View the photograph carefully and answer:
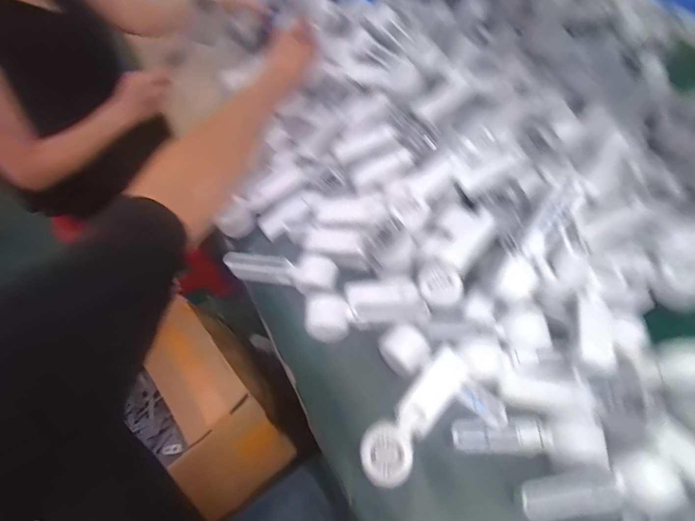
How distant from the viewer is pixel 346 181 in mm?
643

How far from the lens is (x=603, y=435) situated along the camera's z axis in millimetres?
419

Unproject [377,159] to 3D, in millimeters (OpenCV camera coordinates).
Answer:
(48, -167, 626)

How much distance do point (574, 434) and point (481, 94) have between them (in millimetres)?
505

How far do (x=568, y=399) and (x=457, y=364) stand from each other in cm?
13.5

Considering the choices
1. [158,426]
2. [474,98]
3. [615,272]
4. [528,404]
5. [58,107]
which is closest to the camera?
[528,404]

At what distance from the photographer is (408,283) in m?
0.56

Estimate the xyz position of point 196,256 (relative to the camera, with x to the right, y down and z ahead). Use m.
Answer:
(-0.419, -0.010, 1.055)

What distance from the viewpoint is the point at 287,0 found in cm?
72.9

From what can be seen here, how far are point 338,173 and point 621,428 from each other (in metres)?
0.51

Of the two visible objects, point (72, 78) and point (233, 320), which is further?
point (233, 320)

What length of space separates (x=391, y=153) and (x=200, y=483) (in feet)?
2.15

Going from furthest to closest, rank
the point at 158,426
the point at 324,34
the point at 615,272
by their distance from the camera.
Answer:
the point at 158,426
the point at 324,34
the point at 615,272

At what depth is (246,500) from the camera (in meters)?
0.67

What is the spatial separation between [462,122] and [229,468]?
709 millimetres

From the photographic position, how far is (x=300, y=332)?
1.922 ft

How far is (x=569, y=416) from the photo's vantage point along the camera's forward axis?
1.436 ft

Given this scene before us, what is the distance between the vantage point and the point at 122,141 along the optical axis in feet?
2.44

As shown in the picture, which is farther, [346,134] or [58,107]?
[58,107]

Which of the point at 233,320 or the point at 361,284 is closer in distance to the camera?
the point at 361,284

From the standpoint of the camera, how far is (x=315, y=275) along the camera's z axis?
1.788 feet

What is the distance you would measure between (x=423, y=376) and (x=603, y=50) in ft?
2.36

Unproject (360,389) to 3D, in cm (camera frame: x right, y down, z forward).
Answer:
(2.0, 20.2, 59.6)
